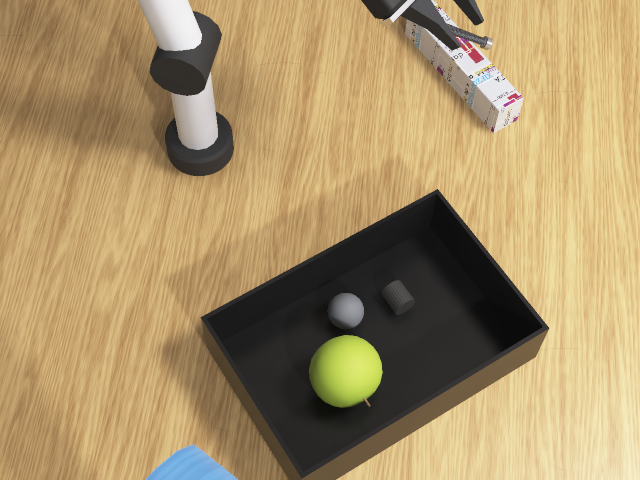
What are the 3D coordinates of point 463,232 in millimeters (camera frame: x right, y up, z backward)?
(157, 8, -1143)

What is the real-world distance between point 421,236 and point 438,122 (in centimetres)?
16.8

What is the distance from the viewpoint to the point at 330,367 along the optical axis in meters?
1.054

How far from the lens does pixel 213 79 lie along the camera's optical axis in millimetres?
1327

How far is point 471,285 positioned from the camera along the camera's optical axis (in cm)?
118.2

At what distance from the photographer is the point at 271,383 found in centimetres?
112.1

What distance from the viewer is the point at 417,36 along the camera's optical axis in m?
1.341

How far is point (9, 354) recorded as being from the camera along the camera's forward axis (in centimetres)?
113.7

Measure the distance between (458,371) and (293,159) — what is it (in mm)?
331

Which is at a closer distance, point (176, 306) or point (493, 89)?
point (176, 306)

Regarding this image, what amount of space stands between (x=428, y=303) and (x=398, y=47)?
1.220 feet

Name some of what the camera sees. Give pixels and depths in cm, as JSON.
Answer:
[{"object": "box", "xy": [470, 75], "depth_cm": 127.6}, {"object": "ball", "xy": [345, 311], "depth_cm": 112.3}]

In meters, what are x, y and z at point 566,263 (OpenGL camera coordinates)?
(0.284, -0.027, -1.201)

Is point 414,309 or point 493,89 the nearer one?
point 414,309

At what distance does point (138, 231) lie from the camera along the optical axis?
1216 millimetres

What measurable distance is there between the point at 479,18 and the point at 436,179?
290 millimetres

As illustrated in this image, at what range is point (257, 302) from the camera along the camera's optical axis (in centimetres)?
111.7
